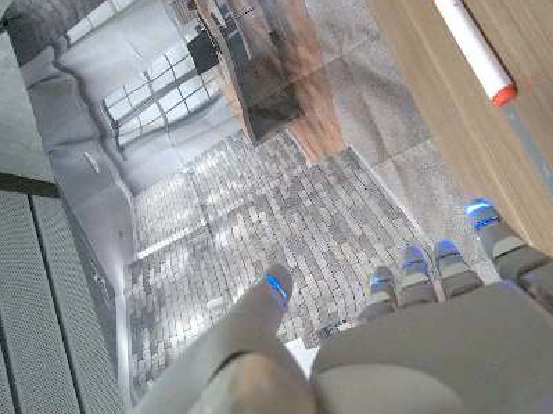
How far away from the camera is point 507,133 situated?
24.7cm

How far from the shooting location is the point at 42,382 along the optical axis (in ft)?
4.264

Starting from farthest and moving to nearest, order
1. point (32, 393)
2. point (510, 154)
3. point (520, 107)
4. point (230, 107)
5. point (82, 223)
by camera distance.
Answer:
point (32, 393), point (82, 223), point (230, 107), point (510, 154), point (520, 107)

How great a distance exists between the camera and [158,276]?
2.395ft

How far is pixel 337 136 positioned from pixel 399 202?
16.7cm

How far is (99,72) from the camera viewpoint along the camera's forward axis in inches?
33.36

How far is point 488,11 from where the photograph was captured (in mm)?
210

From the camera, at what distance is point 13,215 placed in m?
1.533

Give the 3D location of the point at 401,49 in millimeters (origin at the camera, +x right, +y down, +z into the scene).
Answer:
(197, -227, 467)

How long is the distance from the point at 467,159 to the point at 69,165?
2.895 feet

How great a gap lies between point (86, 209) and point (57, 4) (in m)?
0.495

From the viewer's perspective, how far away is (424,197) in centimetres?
50.7

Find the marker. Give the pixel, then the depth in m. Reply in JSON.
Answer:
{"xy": [470, 39], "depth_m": 0.229}

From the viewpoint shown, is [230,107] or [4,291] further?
[4,291]

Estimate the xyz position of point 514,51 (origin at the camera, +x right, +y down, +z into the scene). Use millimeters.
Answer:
(169, -102, 196)

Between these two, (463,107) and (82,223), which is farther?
(82,223)

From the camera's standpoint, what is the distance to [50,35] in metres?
0.926

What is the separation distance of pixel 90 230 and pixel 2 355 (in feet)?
2.657
